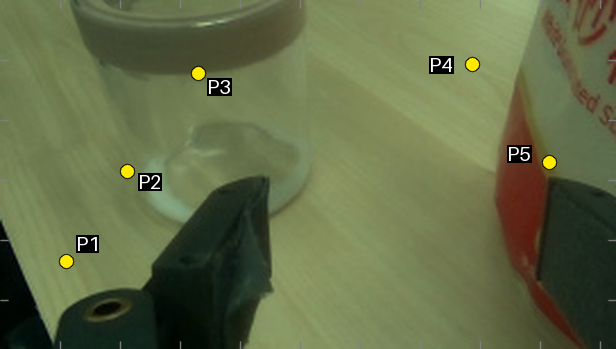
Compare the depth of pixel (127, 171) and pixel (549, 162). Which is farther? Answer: pixel (127, 171)
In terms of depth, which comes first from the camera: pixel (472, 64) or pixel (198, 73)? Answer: pixel (198, 73)
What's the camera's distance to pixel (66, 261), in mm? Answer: 206 millimeters
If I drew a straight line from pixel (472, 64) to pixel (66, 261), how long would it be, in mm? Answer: 246 millimeters
